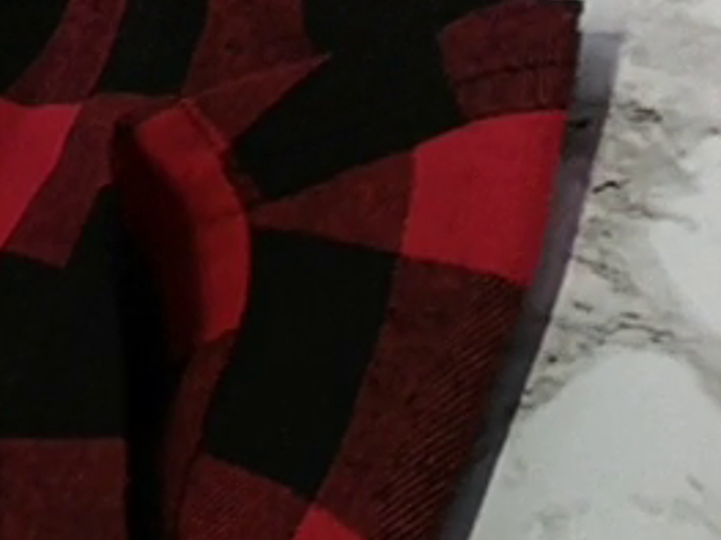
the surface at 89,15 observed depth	22.8 cm
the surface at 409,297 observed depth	13.0 cm
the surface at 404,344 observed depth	12.8 cm
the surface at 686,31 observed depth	12.5 cm
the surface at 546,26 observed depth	12.3 cm
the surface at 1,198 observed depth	20.7 cm
